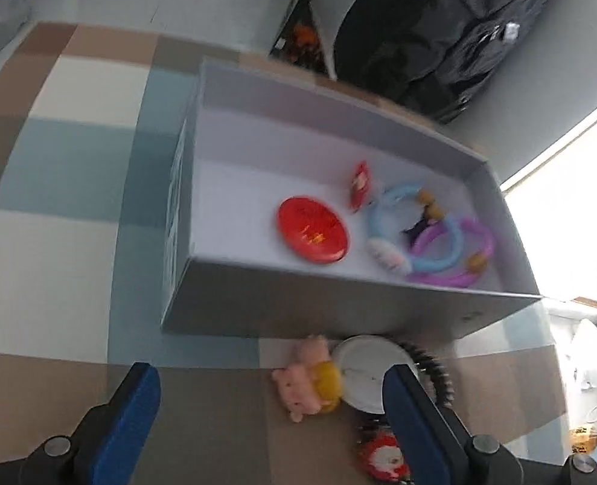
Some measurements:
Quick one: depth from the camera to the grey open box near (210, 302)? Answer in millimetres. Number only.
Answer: 116
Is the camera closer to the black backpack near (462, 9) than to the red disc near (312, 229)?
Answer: No
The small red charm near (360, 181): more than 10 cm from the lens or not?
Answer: Yes
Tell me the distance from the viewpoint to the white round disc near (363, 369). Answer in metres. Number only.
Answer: 0.156
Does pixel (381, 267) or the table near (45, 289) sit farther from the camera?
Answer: pixel (381, 267)
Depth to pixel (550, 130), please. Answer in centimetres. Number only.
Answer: 38.8
